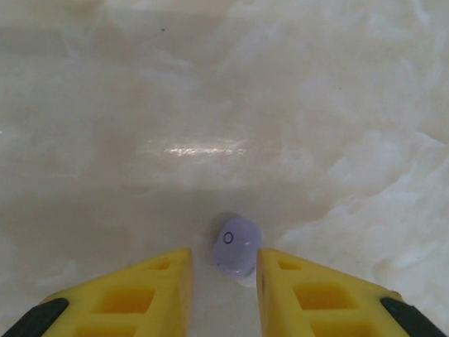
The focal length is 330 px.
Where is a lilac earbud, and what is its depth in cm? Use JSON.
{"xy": [238, 242], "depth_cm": 12.2}
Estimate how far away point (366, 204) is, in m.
0.149
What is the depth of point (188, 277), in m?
0.085
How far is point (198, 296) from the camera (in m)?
0.125
